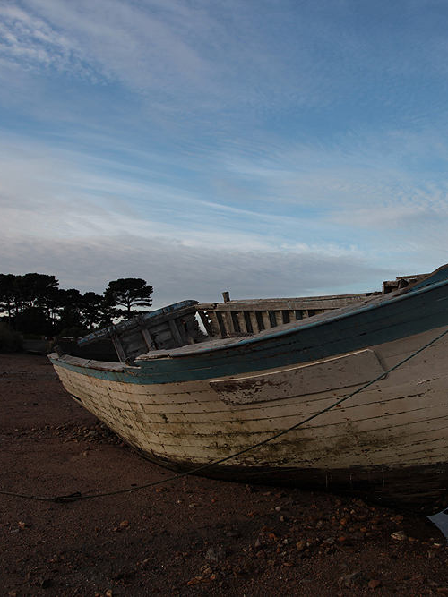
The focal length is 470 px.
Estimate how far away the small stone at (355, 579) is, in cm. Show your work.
Edge pixels: (338, 584), (367, 577)
Physical span ≈ 23.3 cm
Apparent span = √((367 − 338)² + (584 − 577)²) = 30 px
Distance from the camera = focal length × physical span / apparent span = 470 × 23.3 / 30 = 365.0 cm
